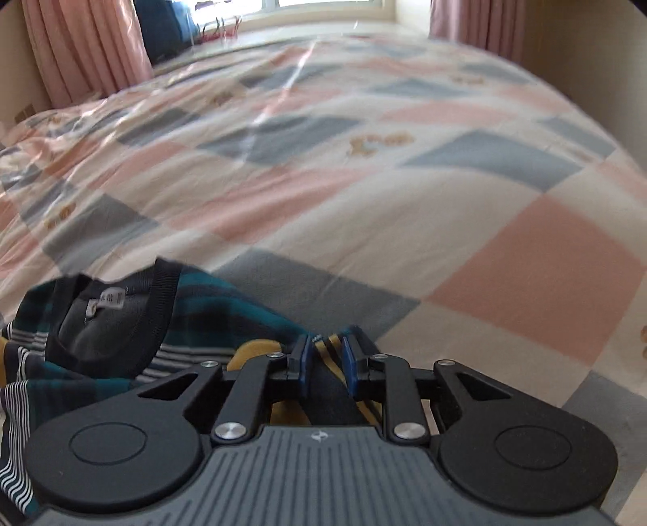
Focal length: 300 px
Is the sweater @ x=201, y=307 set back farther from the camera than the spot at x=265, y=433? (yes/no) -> yes
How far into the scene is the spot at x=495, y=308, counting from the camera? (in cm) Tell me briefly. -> It's 16.4 centimetres away.
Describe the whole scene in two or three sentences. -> A bed with a pink, grey and cream checkered cover fills most of the view, with pink curtains and a bright window behind it. A garment with a dark round collar and teal, black, white and yellow patterning lies at the near left. A black and grey two-jawed gripper reaches in from the bottom, with its jaws at the garment.
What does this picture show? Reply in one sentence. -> A black gripper is at a dark, multicoloured striped and plaid garment lying on a bed with a checkered cover.
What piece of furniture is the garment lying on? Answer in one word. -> Bed
